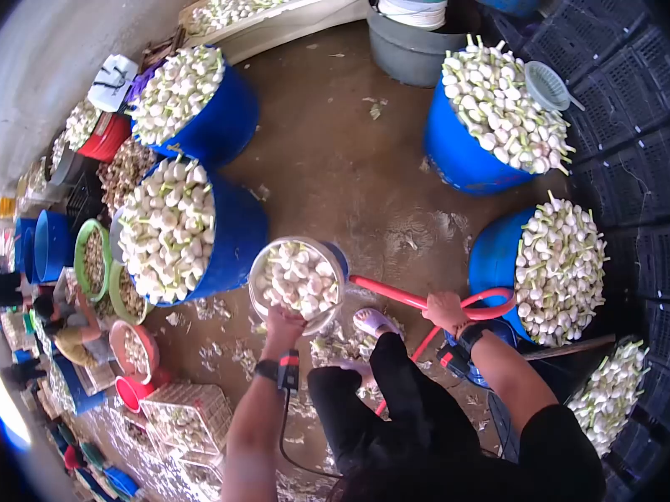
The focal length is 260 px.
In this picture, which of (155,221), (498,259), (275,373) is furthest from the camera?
(498,259)

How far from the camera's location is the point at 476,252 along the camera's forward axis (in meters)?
1.078

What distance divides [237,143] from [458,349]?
53.56 inches

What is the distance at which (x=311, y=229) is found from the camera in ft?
4.076

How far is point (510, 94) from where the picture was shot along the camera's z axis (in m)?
0.675

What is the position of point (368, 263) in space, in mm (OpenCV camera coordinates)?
(159, 61, 1211)

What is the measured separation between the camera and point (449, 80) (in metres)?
0.717

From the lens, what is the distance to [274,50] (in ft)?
4.215

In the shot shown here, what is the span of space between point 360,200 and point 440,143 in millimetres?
466

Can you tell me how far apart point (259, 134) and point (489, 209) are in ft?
4.304

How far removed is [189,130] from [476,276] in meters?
1.418

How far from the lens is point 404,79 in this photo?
120.0 centimetres

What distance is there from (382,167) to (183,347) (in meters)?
1.621

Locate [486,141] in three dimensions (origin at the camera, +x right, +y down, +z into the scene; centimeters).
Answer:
(50.7, -35.9, 69.0)

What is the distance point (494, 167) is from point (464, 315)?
617 mm

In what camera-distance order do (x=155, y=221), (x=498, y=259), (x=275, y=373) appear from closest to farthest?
(x=275, y=373) < (x=155, y=221) < (x=498, y=259)

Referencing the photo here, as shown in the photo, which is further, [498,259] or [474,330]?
[498,259]

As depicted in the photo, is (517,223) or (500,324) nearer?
(500,324)

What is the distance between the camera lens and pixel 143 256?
0.806m

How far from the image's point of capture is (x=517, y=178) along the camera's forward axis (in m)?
0.742

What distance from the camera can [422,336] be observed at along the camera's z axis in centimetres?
118.2

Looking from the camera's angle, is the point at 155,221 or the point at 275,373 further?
the point at 155,221

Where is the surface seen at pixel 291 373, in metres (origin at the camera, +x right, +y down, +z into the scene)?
(-0.068, 0.195, 0.372)
